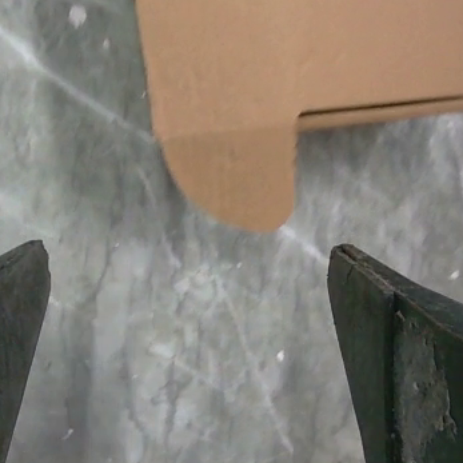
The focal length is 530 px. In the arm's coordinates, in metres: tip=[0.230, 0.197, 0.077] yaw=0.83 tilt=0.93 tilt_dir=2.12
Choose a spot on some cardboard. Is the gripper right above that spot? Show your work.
Cardboard: at (302, 2)
Spot straight below the gripper: (140, 230)
Error right in the picture ~ 0.042 m
Error up in the picture ~ 0.082 m
Picture right, in the arm's axes = (cos(yaw), sin(yaw)) = (cos(0.83), sin(0.83)) = (0.675, 0.738)
Picture up, in the arm's axes = (-sin(yaw), cos(yaw)) = (-0.738, 0.675)
Move = error right * picture right + error up * picture up = 0.042 * (0.675, 0.738) + 0.082 * (-0.738, 0.675) = (-0.032, 0.086) m
New position = tip + move = (0.230, 0.197) + (-0.032, 0.086) = (0.198, 0.283) m
Distance to move = sqrt((-0.032)**2 + 0.086**2) = 0.092 m
Lined up (within 0.02 m)? 0.092 >= 0.02, so no
